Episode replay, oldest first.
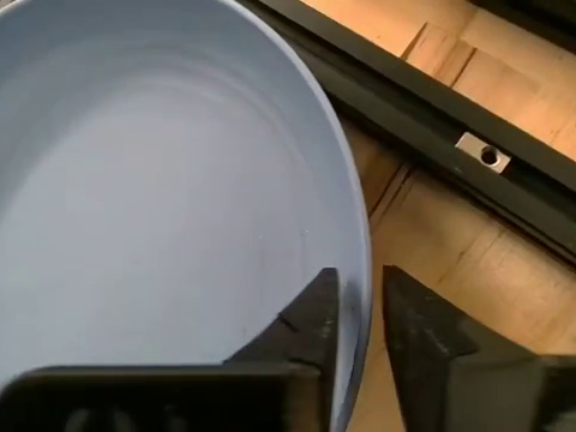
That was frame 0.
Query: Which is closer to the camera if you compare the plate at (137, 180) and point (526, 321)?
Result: point (526, 321)
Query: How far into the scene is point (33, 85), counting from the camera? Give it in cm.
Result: 16.3
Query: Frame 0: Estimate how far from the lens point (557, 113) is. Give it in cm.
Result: 11.2
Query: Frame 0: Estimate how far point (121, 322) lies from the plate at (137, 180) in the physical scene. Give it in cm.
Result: 5.4
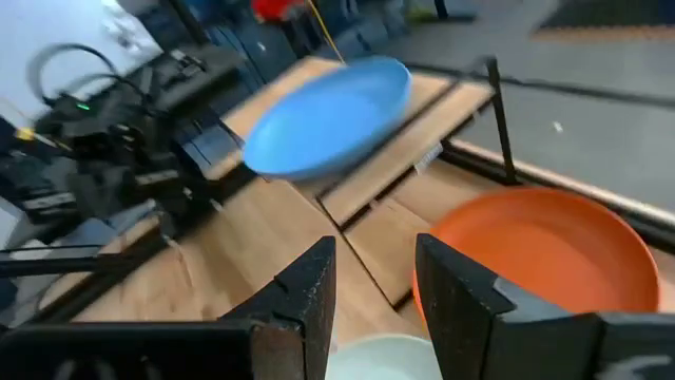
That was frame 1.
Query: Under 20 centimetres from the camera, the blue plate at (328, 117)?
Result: no
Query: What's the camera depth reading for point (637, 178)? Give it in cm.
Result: 128.6
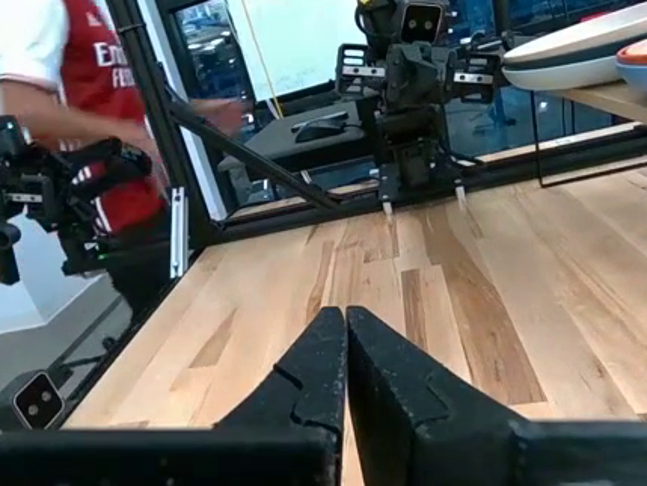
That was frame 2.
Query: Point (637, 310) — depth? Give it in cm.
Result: 39.5
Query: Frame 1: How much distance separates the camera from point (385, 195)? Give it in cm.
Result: 29.5
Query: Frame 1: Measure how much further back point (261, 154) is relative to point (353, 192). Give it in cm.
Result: 8.4
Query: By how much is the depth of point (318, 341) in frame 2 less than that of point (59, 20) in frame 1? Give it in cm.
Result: 229.2
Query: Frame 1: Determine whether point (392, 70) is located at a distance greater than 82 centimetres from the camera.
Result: no
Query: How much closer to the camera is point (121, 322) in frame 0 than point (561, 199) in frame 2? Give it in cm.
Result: 48.2
